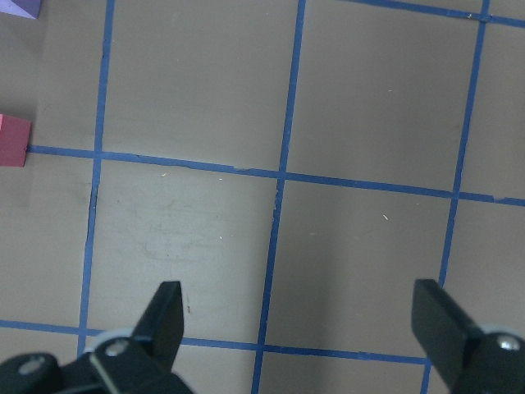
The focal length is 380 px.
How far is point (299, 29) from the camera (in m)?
0.495
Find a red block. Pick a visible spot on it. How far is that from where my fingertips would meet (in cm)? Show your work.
Where the fingertips would meet: at (296, 288), depth ≈ 15.9 cm
Red block: at (15, 129), depth ≈ 46.3 cm
Forward = object depth - fingertip depth = 46.3 - 15.9 = 30.4 cm
Right of the fingertips ≈ -32.0 cm
Down from the fingertips ≈ -11.9 cm
Total distance = √(forward² + right² + down²) = √(30.4² + (-32.0)² + (-11.9)²) = 45.7 cm
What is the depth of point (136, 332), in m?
0.109
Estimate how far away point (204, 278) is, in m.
0.516
